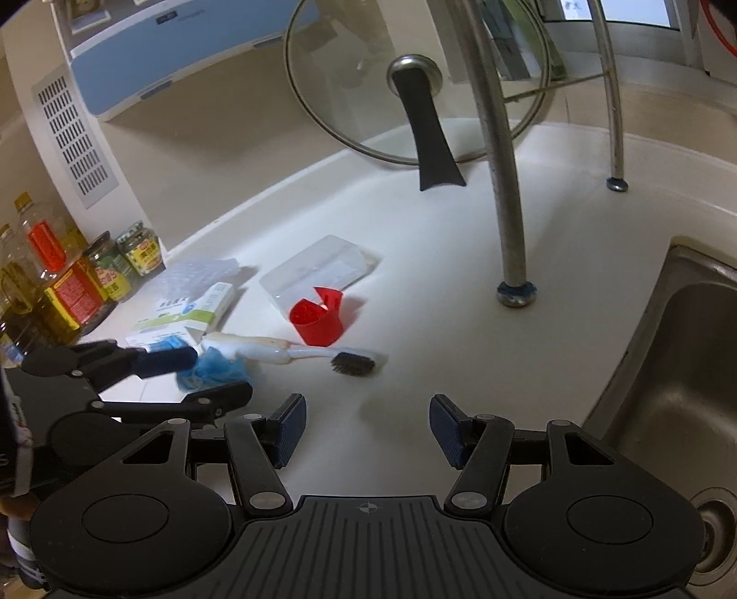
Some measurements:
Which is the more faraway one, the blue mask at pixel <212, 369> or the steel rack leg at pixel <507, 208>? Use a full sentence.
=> In terms of distance to the camera, between the blue mask at pixel <212, 369> and the steel rack leg at pixel <507, 208> the larger belongs to the blue mask.
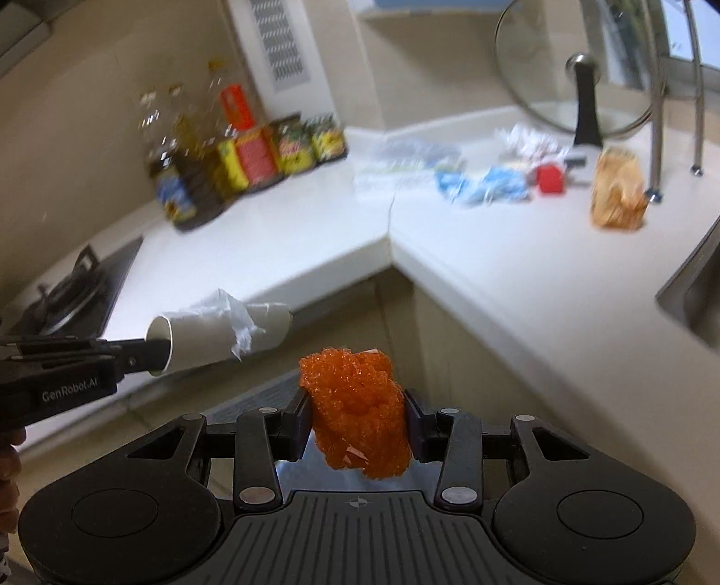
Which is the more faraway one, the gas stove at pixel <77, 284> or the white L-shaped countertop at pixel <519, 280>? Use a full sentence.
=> In terms of distance to the camera, between the gas stove at pixel <77, 284> and the white L-shaped countertop at pixel <519, 280> the larger belongs to the gas stove.
